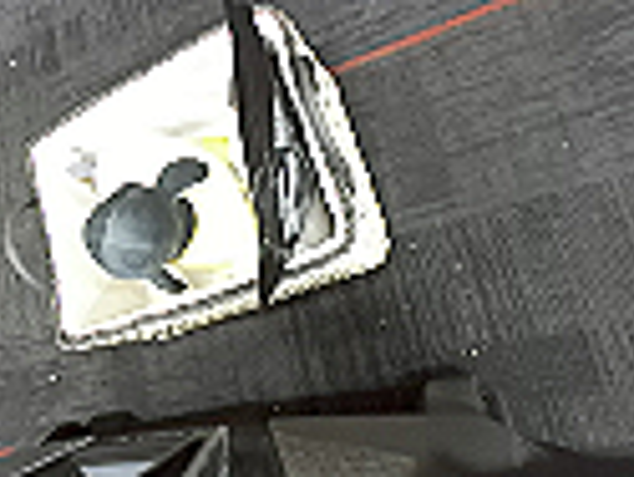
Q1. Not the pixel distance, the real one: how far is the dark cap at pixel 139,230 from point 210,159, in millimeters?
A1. That's roughly 155 mm.

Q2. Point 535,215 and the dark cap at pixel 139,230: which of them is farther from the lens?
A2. It would be point 535,215.

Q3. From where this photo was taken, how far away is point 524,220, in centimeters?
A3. Looks like 53.4 cm.

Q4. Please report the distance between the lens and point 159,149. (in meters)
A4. Depth: 0.564 m.

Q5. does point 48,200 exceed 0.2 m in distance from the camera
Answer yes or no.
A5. Yes.

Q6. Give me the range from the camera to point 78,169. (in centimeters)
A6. Around 60.8 cm.

